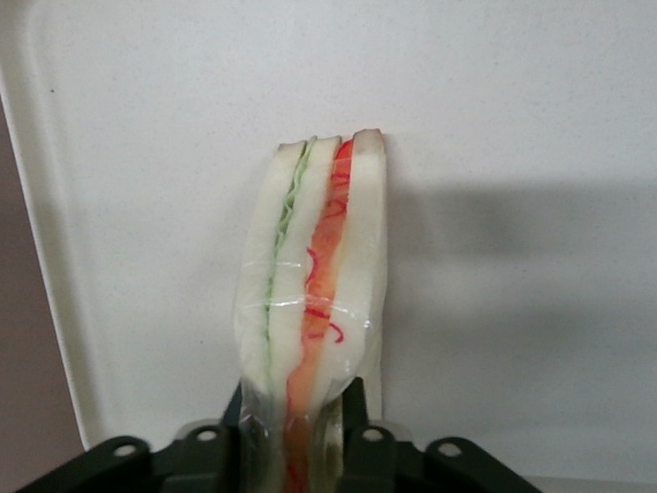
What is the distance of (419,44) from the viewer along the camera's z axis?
179 millimetres

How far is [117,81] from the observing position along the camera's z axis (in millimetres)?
202

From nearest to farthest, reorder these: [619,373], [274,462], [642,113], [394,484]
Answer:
[394,484], [274,462], [642,113], [619,373]

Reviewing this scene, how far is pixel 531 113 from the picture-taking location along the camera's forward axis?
17.9 centimetres

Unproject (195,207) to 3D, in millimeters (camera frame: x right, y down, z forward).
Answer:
(-62, -18, 211)

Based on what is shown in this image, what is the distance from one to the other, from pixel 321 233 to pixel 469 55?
94mm

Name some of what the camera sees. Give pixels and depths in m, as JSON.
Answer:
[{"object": "cream tray floor", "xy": [542, 111], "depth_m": 0.178}, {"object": "wrapped wedge", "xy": [311, 307], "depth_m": 0.141}]

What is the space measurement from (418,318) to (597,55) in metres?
0.129

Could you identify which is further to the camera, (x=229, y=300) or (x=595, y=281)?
(x=229, y=300)

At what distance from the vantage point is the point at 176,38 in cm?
19.3

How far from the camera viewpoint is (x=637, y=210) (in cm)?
18.2

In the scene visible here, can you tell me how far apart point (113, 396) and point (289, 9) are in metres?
0.217

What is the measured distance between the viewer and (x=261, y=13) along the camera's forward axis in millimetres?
185

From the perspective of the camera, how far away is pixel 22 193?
0.225m

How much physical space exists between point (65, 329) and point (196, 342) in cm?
7.2

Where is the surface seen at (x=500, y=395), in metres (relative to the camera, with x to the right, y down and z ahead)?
(0.083, 0.072, 0.213)

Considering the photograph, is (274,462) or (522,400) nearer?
(274,462)

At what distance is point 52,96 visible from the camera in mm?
208
